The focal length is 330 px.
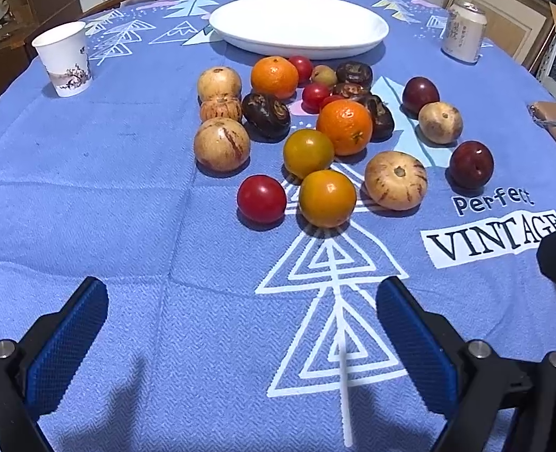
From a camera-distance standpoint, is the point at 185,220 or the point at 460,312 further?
the point at 185,220

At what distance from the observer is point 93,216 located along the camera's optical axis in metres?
0.217

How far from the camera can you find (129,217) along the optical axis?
0.720ft

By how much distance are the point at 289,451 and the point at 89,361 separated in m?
0.119

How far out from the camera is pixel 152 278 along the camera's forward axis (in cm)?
19.0

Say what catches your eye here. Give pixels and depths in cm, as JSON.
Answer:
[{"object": "paper cup", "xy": [62, 66], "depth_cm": 29.3}, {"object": "can", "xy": [465, 38], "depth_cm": 37.1}, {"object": "empty white plate", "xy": [298, 25], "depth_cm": 43.4}]

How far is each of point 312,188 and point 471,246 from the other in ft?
0.412

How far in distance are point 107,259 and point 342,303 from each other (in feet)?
0.495

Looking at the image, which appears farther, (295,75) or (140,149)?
(295,75)

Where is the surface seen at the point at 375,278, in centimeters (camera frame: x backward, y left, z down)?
(-19.3, -6.0, 3.3)

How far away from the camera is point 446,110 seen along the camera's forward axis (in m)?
0.262

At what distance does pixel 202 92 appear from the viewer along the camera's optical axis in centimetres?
28.5

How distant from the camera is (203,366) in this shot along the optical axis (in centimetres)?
16.0

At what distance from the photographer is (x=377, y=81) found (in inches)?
13.55

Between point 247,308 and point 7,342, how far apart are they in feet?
0.438

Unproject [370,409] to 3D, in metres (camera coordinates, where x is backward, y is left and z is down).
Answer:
(-0.146, -0.050, 0.096)

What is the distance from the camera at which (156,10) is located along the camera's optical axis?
510 mm

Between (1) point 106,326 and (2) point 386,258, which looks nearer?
(1) point 106,326
